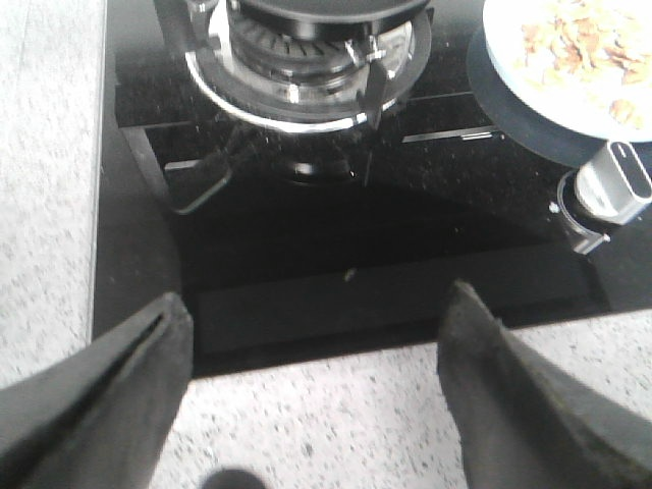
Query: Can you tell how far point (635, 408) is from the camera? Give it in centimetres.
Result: 26.8 centimetres
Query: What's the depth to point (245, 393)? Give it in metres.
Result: 0.262 metres
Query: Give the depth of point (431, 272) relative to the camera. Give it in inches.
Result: 11.7 inches
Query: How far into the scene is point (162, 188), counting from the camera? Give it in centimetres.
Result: 31.7 centimetres
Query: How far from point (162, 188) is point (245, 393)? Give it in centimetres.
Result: 13.8 centimetres
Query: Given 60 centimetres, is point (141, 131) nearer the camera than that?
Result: yes
